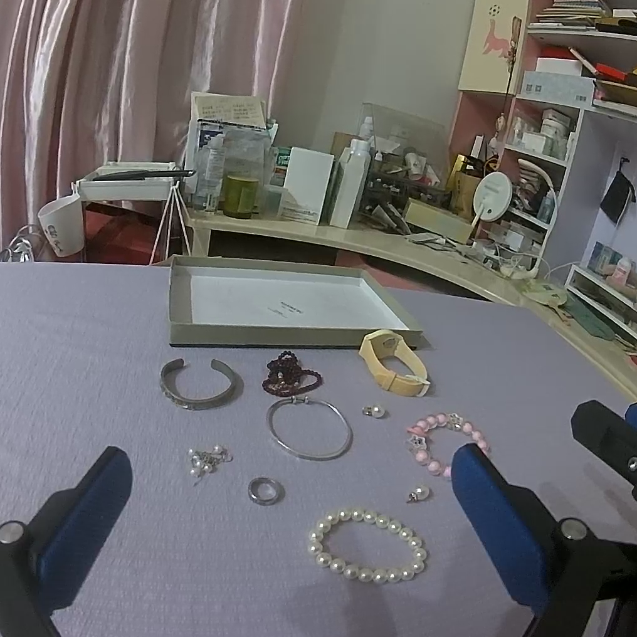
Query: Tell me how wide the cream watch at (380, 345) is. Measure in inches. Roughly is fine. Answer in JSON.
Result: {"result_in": 3}
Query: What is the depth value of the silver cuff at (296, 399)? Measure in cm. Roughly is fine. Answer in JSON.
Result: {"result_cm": 34}
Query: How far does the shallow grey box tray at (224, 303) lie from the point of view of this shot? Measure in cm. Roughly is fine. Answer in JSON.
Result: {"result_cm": 47}
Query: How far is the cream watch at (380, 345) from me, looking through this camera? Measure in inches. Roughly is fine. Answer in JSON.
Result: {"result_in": 16}
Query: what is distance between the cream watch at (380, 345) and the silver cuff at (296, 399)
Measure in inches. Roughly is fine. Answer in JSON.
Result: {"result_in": 5}
